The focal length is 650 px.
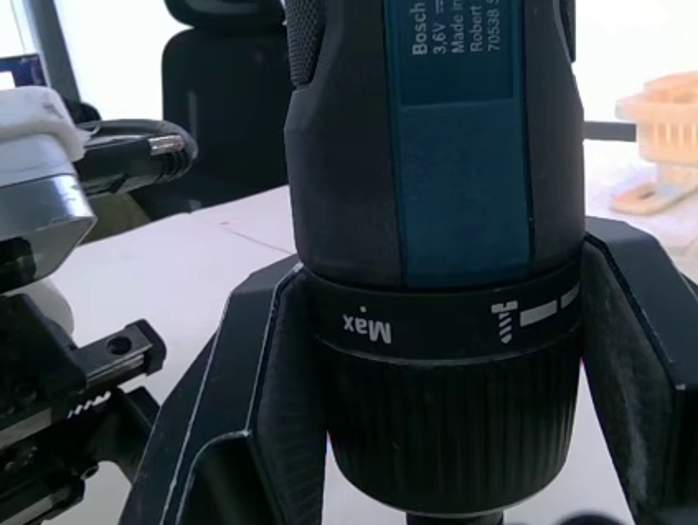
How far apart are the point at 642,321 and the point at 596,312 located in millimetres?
14

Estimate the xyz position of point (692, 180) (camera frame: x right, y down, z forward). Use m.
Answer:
(0.268, -0.063, 0.484)

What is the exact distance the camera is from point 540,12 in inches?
2.60

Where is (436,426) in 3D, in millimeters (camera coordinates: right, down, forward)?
(11, 20, 80)

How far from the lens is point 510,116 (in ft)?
0.22

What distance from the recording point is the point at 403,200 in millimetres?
71

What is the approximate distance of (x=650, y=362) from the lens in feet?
0.20

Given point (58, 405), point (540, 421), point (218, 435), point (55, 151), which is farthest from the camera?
point (58, 405)

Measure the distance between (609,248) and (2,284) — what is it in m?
0.11

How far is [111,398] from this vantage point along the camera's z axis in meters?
0.16

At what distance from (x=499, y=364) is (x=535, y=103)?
3.0 cm

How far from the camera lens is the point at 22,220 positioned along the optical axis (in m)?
0.10

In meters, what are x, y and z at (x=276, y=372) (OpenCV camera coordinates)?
(-0.008, 0.012, 0.070)

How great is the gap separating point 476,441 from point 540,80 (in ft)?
0.14

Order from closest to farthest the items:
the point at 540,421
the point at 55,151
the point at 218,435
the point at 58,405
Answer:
the point at 218,435 → the point at 540,421 → the point at 55,151 → the point at 58,405

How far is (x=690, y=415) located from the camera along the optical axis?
60mm

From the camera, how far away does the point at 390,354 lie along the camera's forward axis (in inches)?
3.02

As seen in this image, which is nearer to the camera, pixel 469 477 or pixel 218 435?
pixel 218 435

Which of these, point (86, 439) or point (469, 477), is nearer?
point (469, 477)

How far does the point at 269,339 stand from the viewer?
7.3 centimetres

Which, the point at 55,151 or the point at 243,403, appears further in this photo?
the point at 55,151
